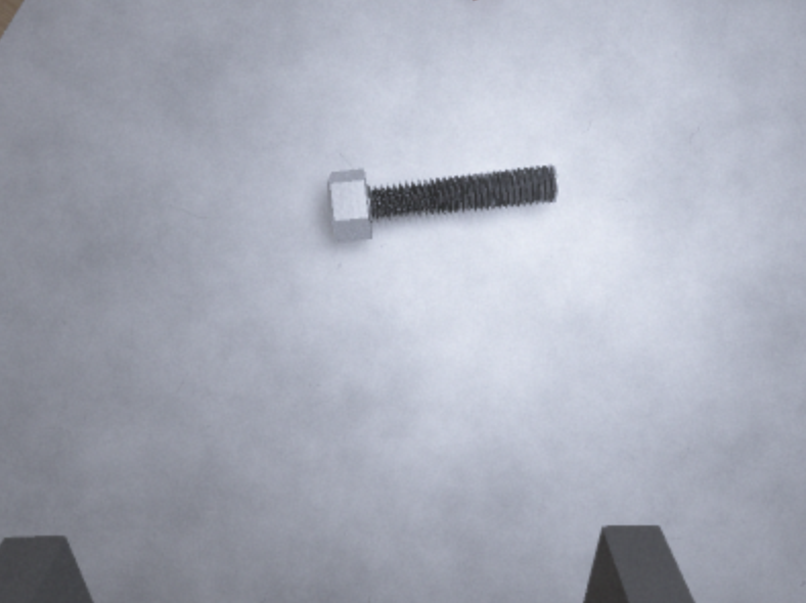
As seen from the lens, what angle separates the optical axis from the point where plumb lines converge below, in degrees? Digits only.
1
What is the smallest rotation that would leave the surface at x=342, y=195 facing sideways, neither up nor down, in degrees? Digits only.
88
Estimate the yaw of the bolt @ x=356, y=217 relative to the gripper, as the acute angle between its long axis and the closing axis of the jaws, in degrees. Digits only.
6
